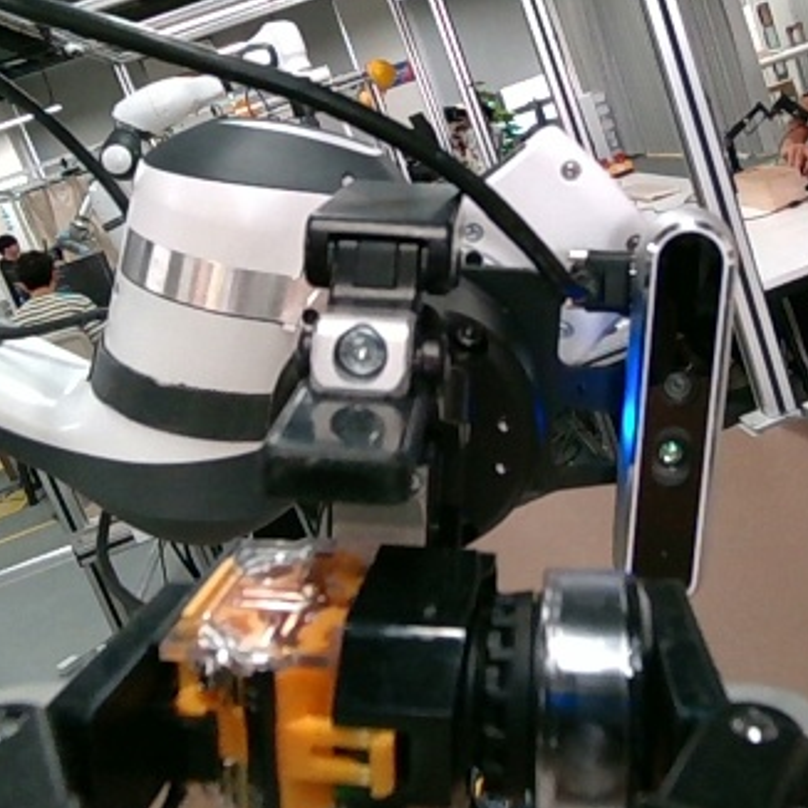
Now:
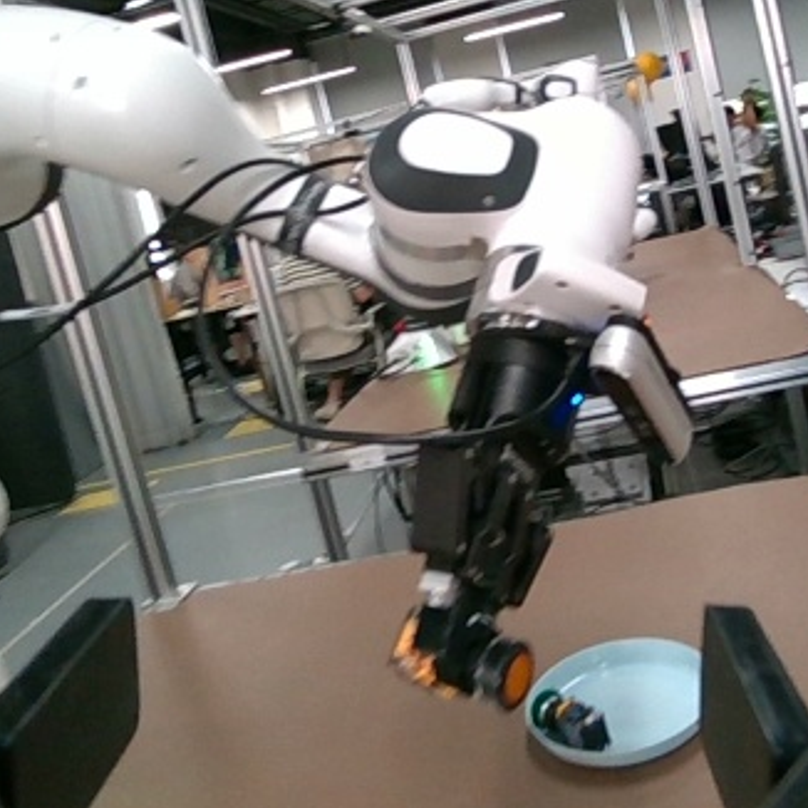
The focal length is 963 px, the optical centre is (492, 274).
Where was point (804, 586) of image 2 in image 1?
hidden
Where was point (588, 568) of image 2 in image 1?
hidden
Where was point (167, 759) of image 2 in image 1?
out of view
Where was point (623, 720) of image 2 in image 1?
hidden
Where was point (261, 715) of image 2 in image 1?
out of view
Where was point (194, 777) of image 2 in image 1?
out of view
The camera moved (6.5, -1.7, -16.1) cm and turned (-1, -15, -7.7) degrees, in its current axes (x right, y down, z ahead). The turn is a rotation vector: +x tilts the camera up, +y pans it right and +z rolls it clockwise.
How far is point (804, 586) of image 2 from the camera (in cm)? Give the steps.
Match in image 1: hidden, so can't triangulate
Depth by eye ~ 106.5 cm
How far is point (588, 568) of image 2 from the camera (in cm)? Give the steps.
Match in image 1: hidden, so can't triangulate
Depth by eye ~ 123.3 cm
